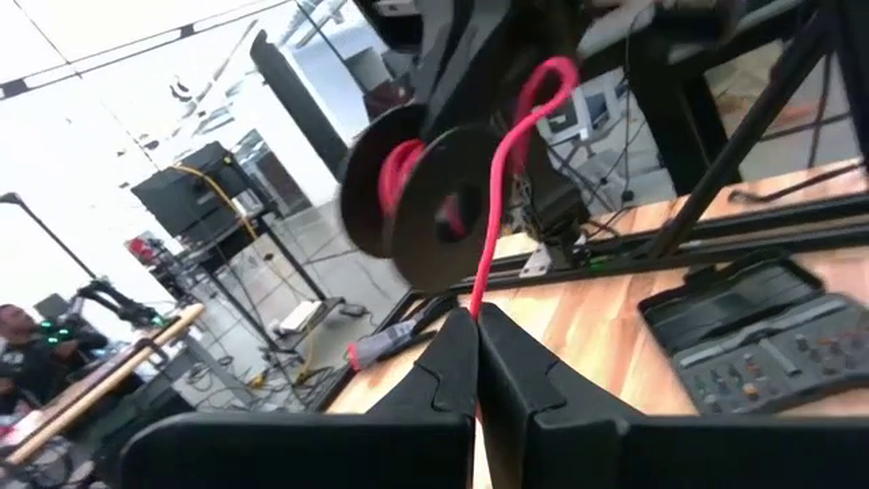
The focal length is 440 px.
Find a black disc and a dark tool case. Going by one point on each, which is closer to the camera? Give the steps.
Black disc: pixel (394, 128), depth ~ 16.9 cm
Dark tool case: pixel (762, 337), depth ~ 39.4 cm
Depths: 16.9 < 39.4
Answer: black disc
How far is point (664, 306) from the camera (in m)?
0.513
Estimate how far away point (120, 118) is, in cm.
328.3
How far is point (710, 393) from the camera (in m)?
0.383
